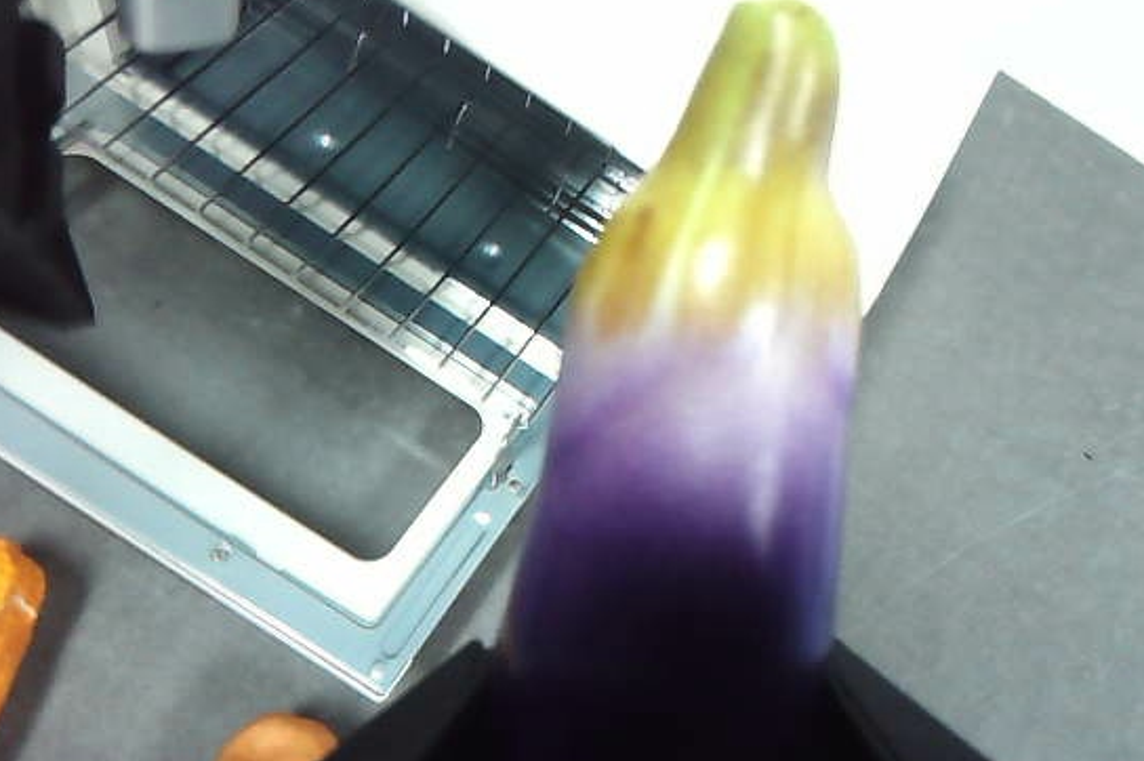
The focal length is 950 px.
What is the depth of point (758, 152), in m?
0.107
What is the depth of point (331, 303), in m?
0.471
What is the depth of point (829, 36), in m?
0.115
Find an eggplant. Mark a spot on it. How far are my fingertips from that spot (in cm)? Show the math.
Where the fingertips would meet: at (651, 668), depth ≈ 12.3 cm
Eggplant: at (665, 638), depth ≈ 9.4 cm
Ahead = object depth − fingertip depth = 9.4 − 12.3 = -2.9 cm
Right of the fingertips ≈ 0.1 cm
Down from the fingertips ≈ -1.0 cm
Total distance = √(ahead² + right² + down²) = √((-2.9)² + 0.1² + (-1.0)²) = 3.1 cm
